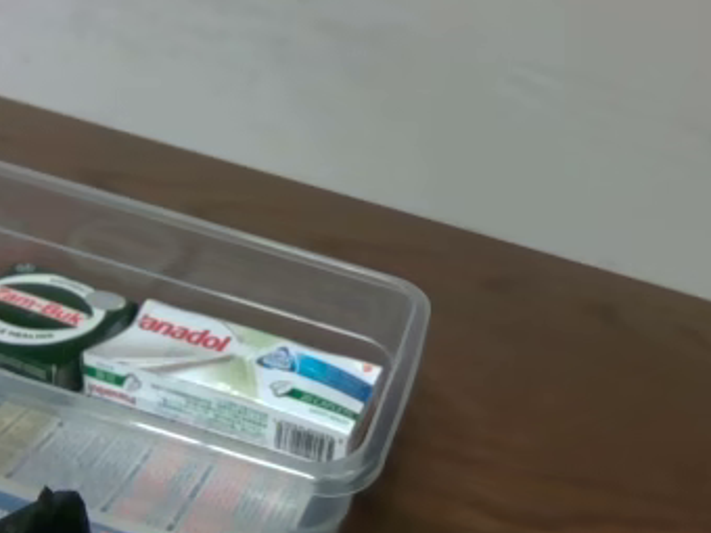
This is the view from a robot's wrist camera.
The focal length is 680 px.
Query: Find the depth of the spot at pixel 628,245.
A. 148.0 centimetres
B. 93.3 centimetres
C. 58.9 centimetres
Result: C.
Query: Between the spot at pixel 118,465 and the spot at pixel 233,477, what's the distance?
A. 1.9 centimetres
B. 5.8 centimetres
C. 3.3 centimetres
D. 10.3 centimetres
Result: B.
Query: Report the depth value at the spot at pixel 233,477.
A. 22.5 centimetres
B. 10.8 centimetres
Result: A.
